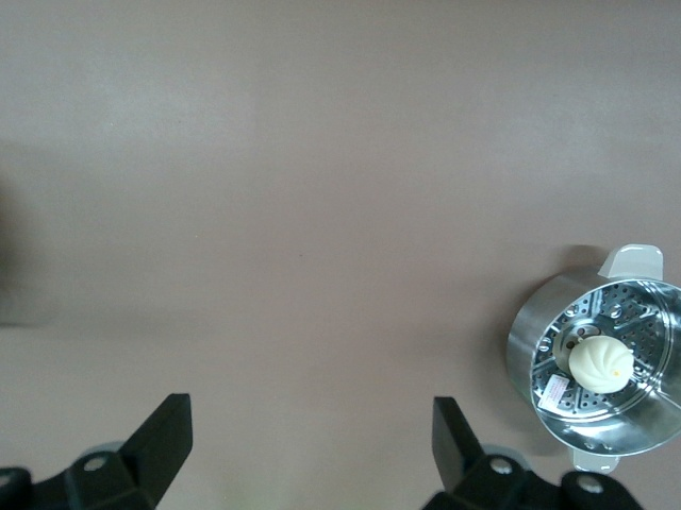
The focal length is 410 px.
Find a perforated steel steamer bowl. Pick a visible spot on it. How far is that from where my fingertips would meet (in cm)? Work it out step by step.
Where the fingertips would meet: pixel (316, 406), depth: about 16.4 cm
Perforated steel steamer bowl: pixel (623, 302), depth: about 55.9 cm
Ahead = object depth - fingertip depth = 55.9 - 16.4 = 39.5 cm
Right of the fingertips: about 39.4 cm
Down from the fingertips: about 0.3 cm
Total distance = sqrt(ahead^2 + right^2 + down^2) = sqrt(39.5^2 + 39.4^2 + 0.3^2) = 55.8 cm
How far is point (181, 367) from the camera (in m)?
0.577
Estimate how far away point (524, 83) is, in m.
0.513
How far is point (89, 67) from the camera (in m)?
0.501
